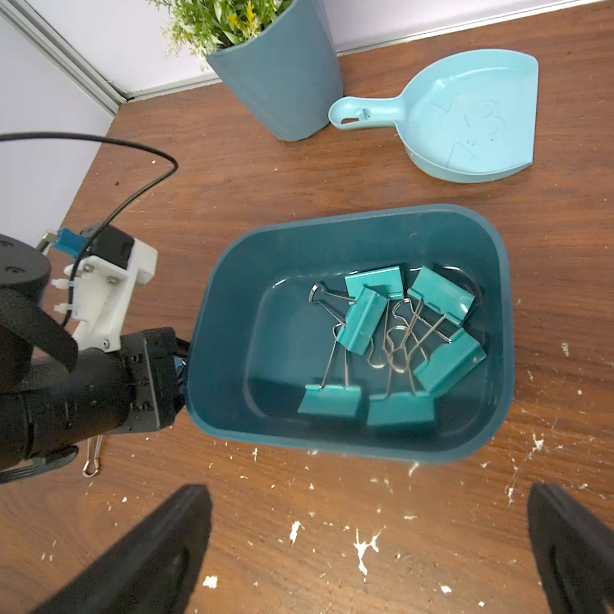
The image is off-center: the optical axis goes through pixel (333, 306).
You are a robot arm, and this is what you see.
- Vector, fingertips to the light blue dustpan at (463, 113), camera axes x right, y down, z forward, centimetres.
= [11.8, -23.8, 26.1]
